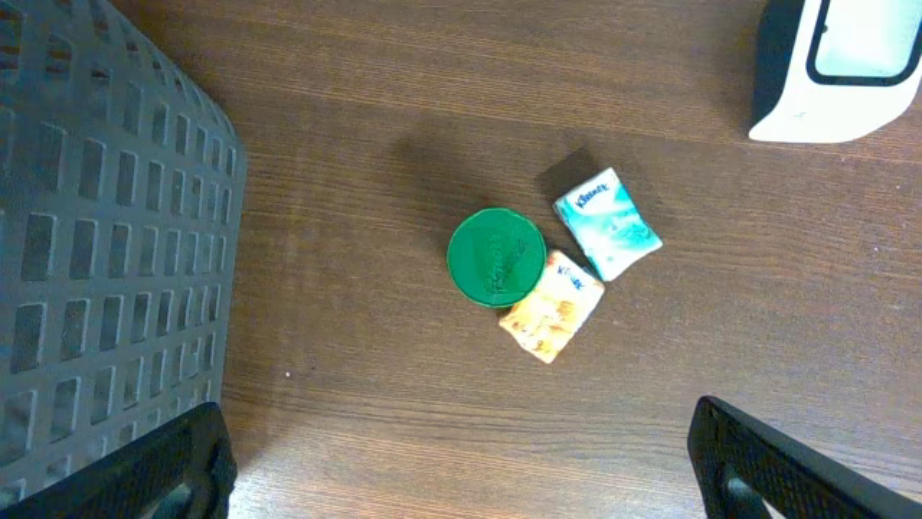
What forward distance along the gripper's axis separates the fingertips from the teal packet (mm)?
270 mm ahead.
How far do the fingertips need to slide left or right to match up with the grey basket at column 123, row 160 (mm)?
175 mm to the left, approximately.
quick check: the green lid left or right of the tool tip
I'd say right.
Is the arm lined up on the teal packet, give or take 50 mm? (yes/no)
No
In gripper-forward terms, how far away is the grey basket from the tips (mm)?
166 mm from the fingertips.
